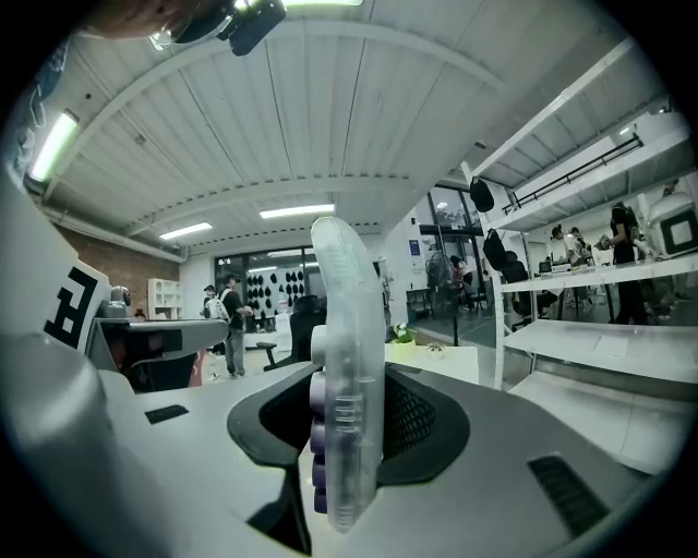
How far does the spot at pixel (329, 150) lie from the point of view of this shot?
1.730 m

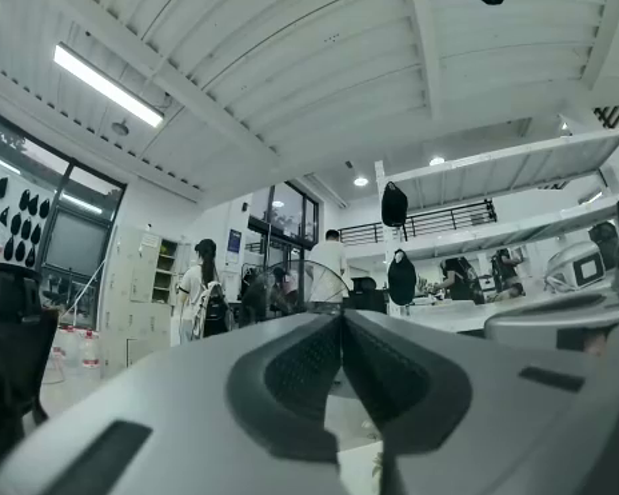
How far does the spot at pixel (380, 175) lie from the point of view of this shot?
1.119 m

